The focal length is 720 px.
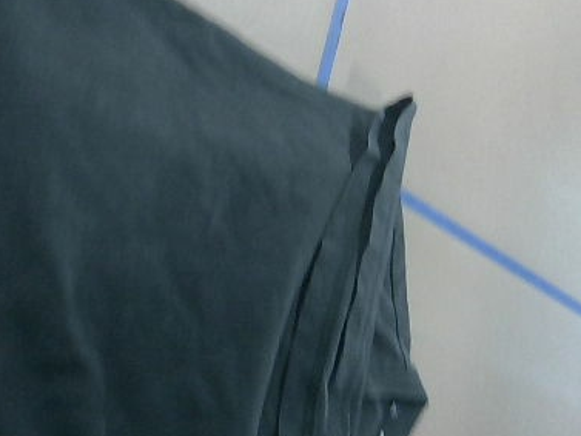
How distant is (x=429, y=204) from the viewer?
20.05 inches

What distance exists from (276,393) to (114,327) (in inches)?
4.34

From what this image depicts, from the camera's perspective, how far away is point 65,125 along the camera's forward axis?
318mm

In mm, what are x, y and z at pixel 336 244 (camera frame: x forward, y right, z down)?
(434, 28, 16)

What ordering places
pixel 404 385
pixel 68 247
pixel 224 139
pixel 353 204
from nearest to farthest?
pixel 68 247
pixel 224 139
pixel 353 204
pixel 404 385

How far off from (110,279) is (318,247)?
139 mm

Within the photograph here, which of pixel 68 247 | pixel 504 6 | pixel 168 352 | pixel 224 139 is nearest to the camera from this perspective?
pixel 68 247

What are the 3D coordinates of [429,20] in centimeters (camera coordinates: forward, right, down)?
(51.3, 9.6, -13.7)

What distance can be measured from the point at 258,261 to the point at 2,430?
158 millimetres

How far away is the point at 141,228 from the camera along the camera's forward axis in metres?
0.346

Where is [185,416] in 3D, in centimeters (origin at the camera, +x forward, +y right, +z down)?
(35.3, -5.3, 10.0)

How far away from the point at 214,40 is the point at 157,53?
3.7 cm

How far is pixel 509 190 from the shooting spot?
1.898ft

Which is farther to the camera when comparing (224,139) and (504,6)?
(504,6)

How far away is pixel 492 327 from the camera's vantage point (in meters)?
0.561

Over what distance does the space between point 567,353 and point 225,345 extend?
38.8cm

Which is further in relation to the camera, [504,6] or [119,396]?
[504,6]

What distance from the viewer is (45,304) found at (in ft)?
0.999

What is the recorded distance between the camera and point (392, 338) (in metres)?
0.474

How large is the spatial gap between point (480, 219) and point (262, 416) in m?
0.248

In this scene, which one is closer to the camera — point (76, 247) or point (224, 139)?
point (76, 247)

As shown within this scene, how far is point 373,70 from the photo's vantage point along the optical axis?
18.56 inches

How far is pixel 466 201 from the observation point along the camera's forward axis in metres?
0.540
